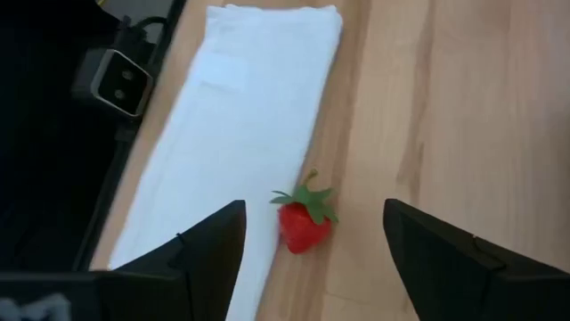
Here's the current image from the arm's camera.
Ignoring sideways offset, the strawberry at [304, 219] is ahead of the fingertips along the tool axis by 1.9 inches.
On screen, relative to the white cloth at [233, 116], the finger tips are lower.
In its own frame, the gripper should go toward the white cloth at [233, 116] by 2.0 inches to the left and 0.4 inches up.
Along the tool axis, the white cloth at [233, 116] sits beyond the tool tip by 5.0 inches.
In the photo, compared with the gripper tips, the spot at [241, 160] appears higher.
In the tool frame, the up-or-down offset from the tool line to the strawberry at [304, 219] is 1.4 inches down.
